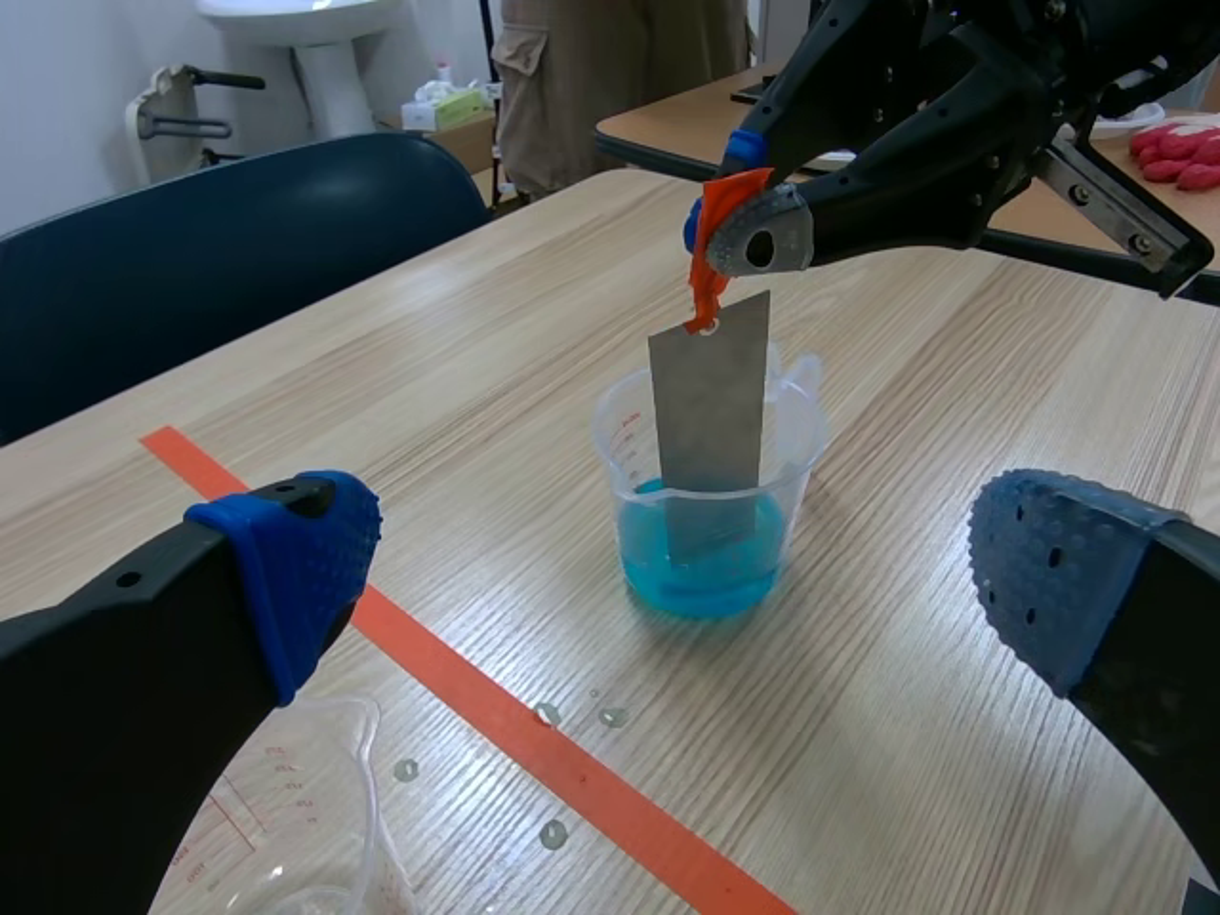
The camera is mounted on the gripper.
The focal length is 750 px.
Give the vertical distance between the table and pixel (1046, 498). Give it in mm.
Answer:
about 207 mm
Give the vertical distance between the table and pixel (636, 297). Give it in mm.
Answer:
about 0 mm
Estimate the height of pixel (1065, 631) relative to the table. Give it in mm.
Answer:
about 197 mm
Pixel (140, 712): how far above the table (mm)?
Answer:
about 210 mm
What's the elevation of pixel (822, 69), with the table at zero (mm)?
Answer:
about 219 mm
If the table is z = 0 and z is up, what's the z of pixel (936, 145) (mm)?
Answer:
about 207 mm
